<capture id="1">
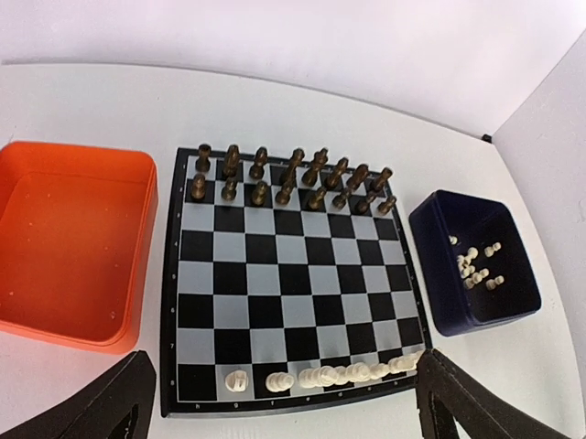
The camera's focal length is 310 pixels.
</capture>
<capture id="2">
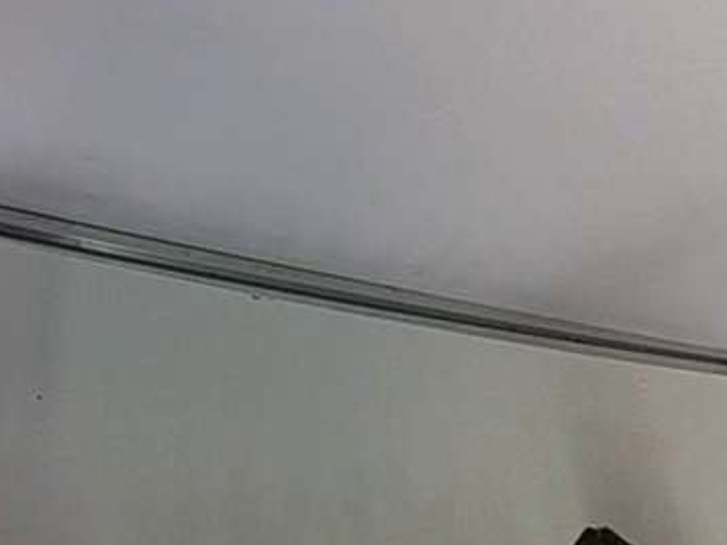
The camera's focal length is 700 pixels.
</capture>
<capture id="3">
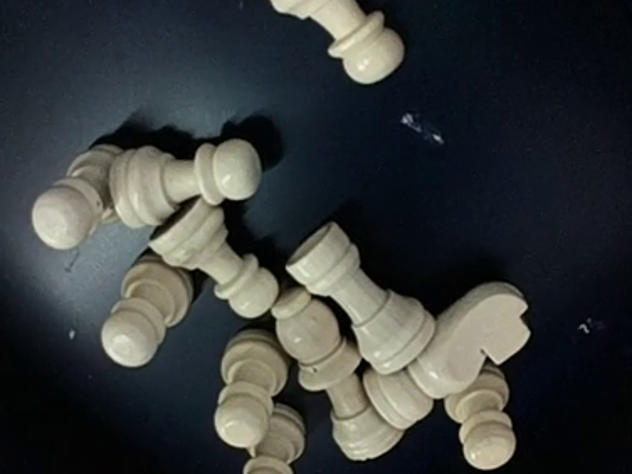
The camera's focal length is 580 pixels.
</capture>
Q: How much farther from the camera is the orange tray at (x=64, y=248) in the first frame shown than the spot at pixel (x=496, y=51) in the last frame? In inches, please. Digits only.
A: 6.0
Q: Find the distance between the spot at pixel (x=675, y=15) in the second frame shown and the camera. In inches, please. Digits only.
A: 11.7
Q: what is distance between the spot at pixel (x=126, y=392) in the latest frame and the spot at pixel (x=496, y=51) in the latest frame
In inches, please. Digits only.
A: 4.7
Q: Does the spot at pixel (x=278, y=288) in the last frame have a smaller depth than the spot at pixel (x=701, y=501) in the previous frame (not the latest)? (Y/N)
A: Y
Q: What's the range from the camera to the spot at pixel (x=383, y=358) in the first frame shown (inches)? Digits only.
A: 11.0
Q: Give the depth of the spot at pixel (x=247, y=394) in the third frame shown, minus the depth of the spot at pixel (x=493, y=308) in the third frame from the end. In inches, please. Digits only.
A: -10.1
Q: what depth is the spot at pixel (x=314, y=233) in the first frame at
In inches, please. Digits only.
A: 13.2
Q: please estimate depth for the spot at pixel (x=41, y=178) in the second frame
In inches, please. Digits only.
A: 13.6
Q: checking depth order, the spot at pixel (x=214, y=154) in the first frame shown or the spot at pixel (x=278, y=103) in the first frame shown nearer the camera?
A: spot at pixel (x=214, y=154) in the first frame shown
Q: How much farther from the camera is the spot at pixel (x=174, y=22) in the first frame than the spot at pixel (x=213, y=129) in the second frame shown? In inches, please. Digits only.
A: 2.9
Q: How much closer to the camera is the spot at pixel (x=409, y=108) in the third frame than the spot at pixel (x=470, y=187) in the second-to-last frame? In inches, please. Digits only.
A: 11.4
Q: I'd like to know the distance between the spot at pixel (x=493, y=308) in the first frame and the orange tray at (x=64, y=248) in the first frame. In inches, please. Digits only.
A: 21.7
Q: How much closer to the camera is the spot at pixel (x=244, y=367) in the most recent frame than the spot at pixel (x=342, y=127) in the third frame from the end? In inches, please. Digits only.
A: 13.9
